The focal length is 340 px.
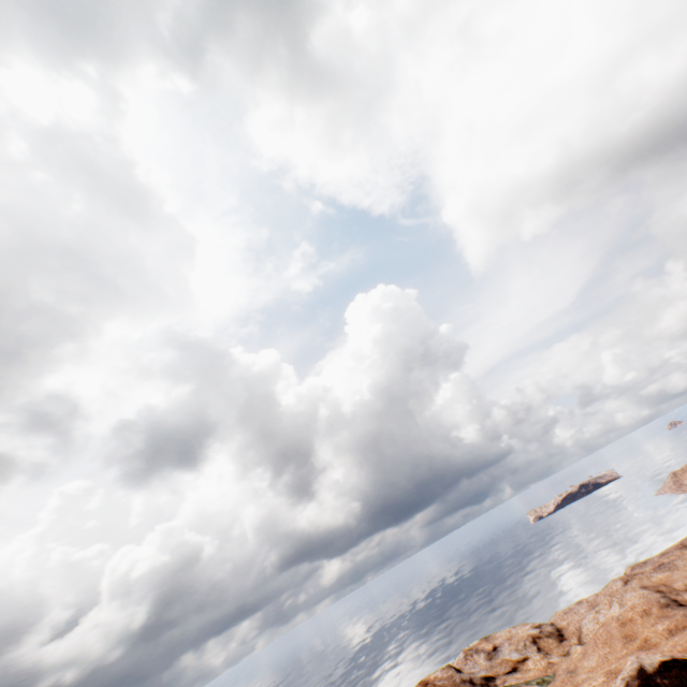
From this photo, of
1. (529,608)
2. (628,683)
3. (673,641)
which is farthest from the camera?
(529,608)

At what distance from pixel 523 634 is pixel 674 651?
21.5m

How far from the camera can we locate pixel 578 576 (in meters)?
78.2

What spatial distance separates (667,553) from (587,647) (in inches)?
1063

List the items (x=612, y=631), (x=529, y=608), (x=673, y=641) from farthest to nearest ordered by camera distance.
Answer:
(x=529, y=608) > (x=612, y=631) > (x=673, y=641)

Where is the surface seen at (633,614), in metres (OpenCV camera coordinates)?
(23.54, 21.97, 27.84)

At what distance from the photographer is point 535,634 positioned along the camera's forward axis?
34031 mm

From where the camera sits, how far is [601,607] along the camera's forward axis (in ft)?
112

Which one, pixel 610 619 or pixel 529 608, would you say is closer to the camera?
pixel 610 619

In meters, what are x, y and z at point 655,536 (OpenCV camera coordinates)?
(69.96, 43.23, 77.06)

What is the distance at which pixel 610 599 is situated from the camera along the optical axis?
34.1 metres

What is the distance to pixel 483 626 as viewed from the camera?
79.8 metres

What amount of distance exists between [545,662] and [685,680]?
21003 mm

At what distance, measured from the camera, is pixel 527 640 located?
110 feet

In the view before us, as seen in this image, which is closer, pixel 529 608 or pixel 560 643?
pixel 560 643

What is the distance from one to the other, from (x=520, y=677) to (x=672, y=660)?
18.8 metres

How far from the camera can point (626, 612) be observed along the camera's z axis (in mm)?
29812

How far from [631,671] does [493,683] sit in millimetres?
19040

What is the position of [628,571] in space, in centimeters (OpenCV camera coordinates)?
(3503, 2804, 4222)

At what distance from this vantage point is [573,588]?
73.5m

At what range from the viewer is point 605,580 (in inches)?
2736

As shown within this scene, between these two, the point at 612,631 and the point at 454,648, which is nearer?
the point at 612,631

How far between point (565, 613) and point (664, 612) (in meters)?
17.7
